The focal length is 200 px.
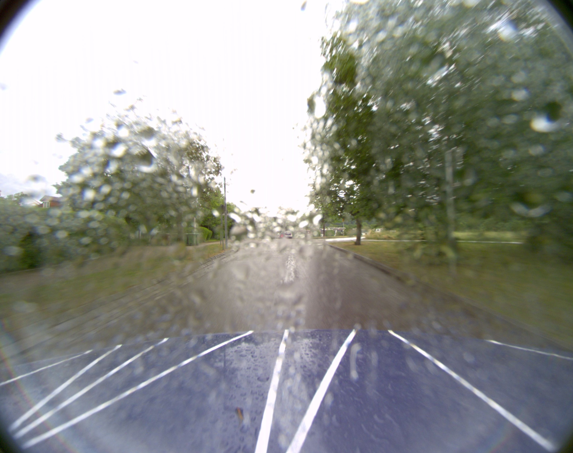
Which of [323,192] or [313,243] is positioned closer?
[323,192]

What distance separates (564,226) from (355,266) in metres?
9.35

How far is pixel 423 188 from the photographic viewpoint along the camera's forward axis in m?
6.46

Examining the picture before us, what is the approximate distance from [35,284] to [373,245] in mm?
16508

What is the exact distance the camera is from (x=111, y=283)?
5.20 metres

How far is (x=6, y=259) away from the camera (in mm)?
6525

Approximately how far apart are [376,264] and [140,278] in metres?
7.86

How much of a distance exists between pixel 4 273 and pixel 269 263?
8.88m

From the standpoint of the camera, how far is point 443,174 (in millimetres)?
5323

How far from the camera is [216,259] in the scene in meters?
9.69

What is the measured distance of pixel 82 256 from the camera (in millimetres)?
9027

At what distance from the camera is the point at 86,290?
15.5 ft

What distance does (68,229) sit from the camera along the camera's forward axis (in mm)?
8339

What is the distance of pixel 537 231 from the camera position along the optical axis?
387 inches

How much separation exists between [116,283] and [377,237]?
2117 centimetres

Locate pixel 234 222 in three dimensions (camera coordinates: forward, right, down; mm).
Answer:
(39367, -10339, -1282)

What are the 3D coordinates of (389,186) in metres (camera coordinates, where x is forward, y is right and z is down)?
(6.29, 3.19, -1.33)

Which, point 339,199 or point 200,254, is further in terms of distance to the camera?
point 339,199

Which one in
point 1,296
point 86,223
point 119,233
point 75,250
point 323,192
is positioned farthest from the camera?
point 323,192

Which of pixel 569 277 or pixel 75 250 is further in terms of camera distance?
pixel 75 250

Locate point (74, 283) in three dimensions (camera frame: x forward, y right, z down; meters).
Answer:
(5.33, -5.64, 1.45)

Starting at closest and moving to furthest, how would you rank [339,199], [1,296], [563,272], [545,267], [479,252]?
1. [1,296]
2. [563,272]
3. [545,267]
4. [479,252]
5. [339,199]

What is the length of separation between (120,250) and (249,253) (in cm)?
837
